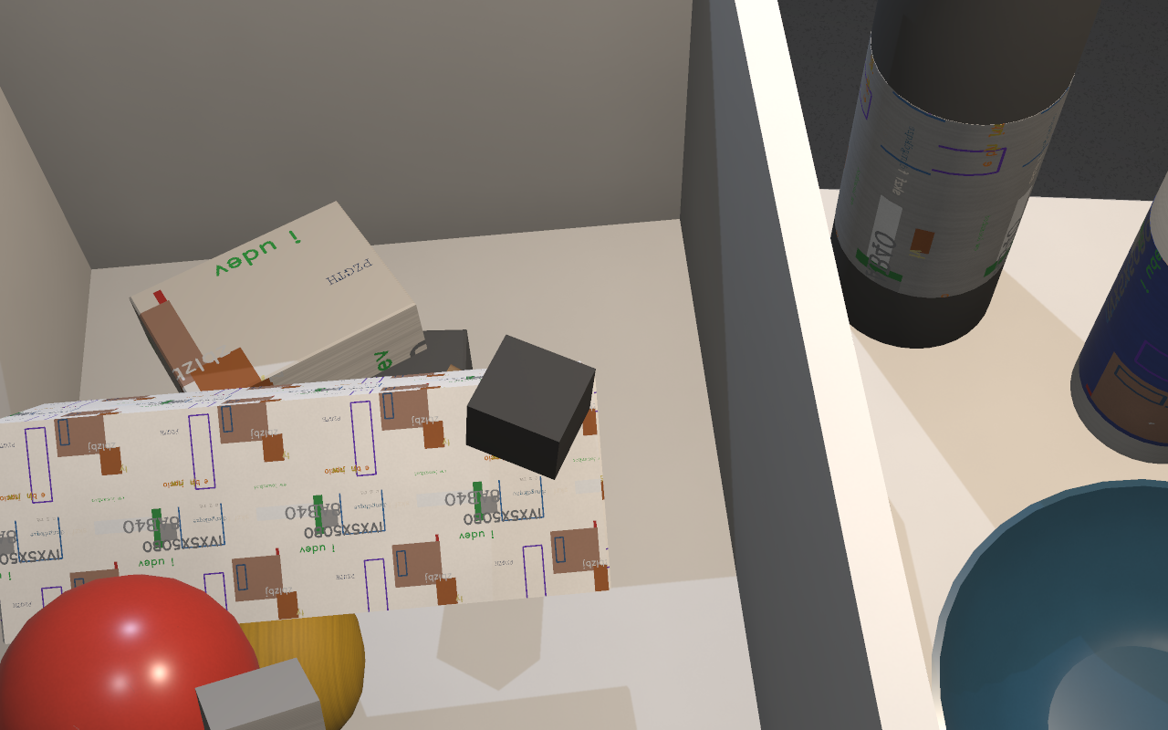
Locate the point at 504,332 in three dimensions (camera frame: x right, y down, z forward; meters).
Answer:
(-0.036, -0.014, 0.685)

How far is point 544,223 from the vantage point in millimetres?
709

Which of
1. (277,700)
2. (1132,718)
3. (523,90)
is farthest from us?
(523,90)

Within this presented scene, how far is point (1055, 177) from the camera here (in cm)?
165.0

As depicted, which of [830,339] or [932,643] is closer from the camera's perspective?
[830,339]

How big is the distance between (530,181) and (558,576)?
0.240 meters

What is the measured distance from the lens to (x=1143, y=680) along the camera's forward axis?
0.593 m

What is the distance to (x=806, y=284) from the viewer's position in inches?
17.02

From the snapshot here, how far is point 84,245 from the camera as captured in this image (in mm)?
691

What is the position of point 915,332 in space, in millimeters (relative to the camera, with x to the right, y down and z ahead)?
(145, -14, 669)

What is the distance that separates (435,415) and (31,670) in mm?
142

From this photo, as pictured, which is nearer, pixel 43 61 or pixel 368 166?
pixel 43 61

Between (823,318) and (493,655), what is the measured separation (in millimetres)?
242

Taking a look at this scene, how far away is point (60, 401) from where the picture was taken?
25.34 inches

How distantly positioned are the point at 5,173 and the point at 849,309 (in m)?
0.357

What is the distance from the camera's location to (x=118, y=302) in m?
0.697

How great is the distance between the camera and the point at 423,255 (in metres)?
0.708
